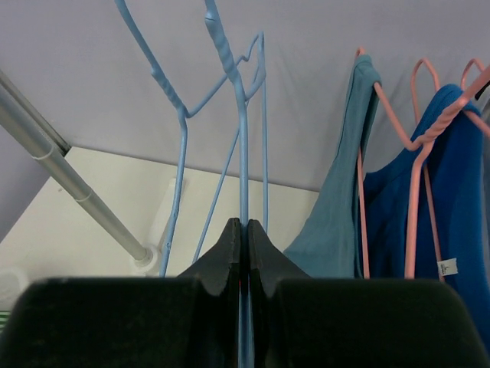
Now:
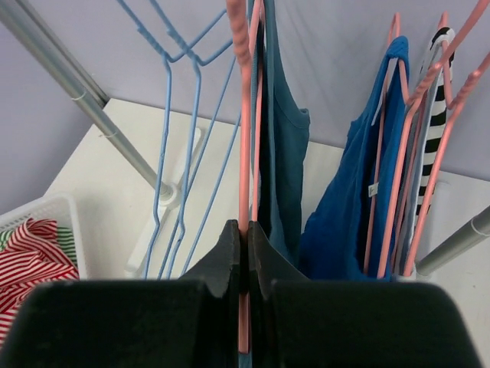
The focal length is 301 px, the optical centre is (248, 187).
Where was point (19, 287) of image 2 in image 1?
out of view
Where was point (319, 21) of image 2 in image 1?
[325, 64]
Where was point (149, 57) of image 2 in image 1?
[122, 103]
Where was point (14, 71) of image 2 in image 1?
out of view
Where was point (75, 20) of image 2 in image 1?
[33, 62]
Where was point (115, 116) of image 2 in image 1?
[77, 168]
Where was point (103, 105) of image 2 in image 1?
[63, 155]
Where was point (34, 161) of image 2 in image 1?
out of view
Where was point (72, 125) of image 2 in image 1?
[23, 179]
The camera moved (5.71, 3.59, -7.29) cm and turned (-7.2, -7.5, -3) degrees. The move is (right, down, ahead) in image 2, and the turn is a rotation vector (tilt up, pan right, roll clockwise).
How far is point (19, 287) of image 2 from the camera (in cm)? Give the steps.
In image 1: out of view, so can't triangulate
Depth by eye ~ 53.8 cm
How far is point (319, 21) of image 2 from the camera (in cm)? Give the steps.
In image 1: (325, 64)
Lens distortion: small
Corrected for the turn = (325, 64) rotated by (7.2, 7.5, 3) degrees = (384, 16)
Disparity in x = 384 - 319 = 65 px
Pixels from centre = 384 - 248 = 136 px
Depth = (focal length * move right - pixels from centre * move ahead) / disparity = (301 * 5.71 - 136 * (-7.29)) / 65 = (1718.71 - (-991.44)) / 65 = 2710.15 / 65 = 41.7 cm
